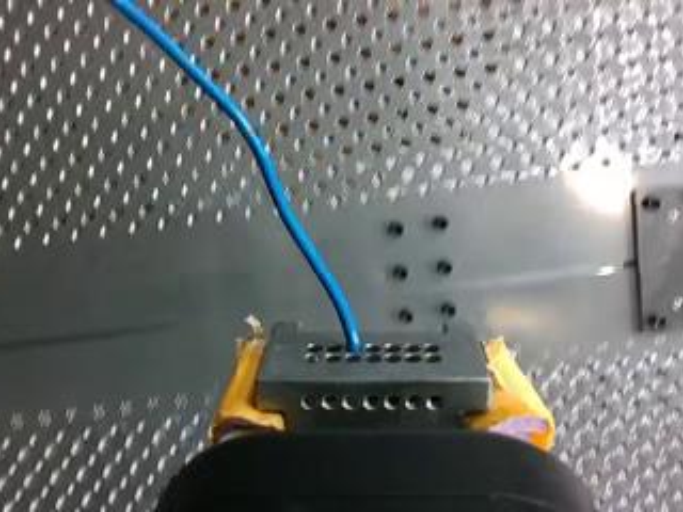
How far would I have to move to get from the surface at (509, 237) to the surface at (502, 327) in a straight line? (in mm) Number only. 63
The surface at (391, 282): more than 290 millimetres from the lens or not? Yes.
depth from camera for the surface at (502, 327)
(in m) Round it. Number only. 0.45
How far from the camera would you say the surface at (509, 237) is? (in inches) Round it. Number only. 17
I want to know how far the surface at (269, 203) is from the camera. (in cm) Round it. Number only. 44
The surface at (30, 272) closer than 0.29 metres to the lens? No.
